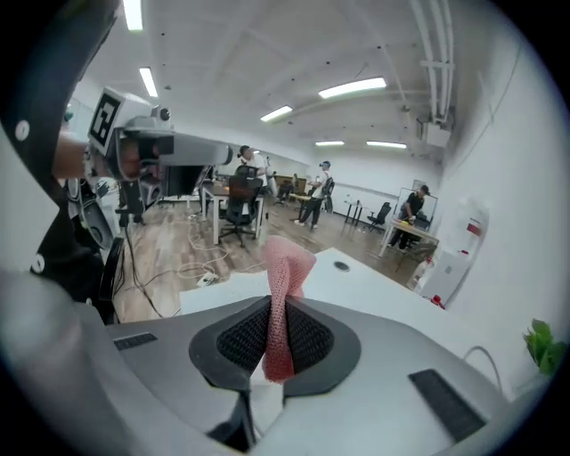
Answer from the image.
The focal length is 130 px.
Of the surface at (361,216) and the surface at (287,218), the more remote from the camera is the surface at (361,216).
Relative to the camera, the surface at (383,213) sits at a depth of 3.99 m.
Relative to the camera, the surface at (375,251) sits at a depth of 2.68 m.
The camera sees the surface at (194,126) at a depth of 3.16 m.
